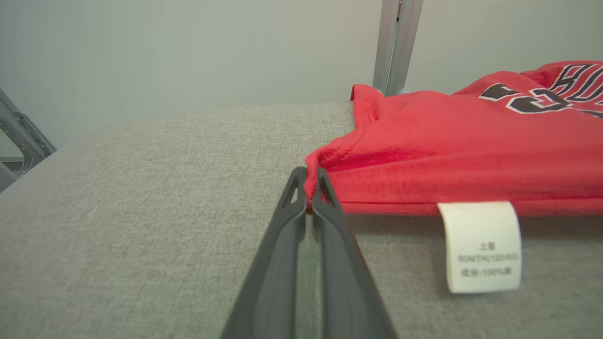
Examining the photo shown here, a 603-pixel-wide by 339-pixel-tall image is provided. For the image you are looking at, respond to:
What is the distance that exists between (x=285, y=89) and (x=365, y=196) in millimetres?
474

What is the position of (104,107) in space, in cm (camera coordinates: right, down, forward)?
(-52.1, -14.2, 59.3)

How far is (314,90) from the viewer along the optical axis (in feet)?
1.770

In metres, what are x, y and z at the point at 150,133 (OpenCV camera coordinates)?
(-0.143, -0.025, 0.216)

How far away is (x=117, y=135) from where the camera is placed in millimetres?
223

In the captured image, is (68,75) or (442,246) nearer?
(442,246)

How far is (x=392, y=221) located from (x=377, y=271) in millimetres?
29

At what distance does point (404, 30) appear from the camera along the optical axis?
447 millimetres

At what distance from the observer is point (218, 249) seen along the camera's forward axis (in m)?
0.112

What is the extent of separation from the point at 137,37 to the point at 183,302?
0.584 m

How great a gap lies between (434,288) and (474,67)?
0.558 m

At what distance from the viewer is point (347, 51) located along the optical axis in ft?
1.574

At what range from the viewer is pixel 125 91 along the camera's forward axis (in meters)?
0.562

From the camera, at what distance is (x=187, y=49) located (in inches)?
19.30

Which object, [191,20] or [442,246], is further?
[191,20]

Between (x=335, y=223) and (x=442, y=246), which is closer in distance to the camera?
(x=335, y=223)

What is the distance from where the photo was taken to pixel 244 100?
563mm
